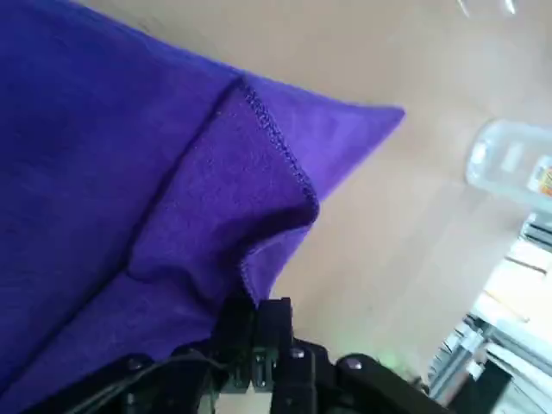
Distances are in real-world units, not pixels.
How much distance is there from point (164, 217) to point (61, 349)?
0.086m

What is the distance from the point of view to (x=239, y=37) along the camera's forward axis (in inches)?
6.47

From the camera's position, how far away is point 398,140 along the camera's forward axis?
295 mm

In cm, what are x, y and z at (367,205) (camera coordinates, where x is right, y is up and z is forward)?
(8.2, 0.5, 30.7)

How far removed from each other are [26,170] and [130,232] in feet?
0.176

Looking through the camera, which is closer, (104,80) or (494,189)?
(104,80)

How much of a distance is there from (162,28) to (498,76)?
38.6cm

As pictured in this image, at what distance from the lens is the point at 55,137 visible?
5.27 inches

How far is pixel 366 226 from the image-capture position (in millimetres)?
322

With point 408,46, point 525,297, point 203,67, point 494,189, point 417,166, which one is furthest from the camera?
point 525,297

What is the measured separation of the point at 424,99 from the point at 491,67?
4.90 inches

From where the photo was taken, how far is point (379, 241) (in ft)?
1.161

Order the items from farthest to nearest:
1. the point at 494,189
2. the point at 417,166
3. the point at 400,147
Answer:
the point at 494,189 > the point at 417,166 > the point at 400,147

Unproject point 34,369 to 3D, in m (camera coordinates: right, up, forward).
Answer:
(-0.122, -0.079, 0.165)

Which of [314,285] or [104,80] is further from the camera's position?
[314,285]

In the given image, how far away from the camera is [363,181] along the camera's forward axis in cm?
28.7

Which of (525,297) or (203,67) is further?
(525,297)

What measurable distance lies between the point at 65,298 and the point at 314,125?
0.170m

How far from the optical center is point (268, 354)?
0.359 ft

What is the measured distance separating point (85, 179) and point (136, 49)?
6.0 centimetres

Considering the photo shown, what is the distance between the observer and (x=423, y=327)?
1.987 feet

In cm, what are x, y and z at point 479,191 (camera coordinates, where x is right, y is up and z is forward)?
(29.7, 2.9, 49.1)

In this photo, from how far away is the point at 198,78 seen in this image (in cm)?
15.6
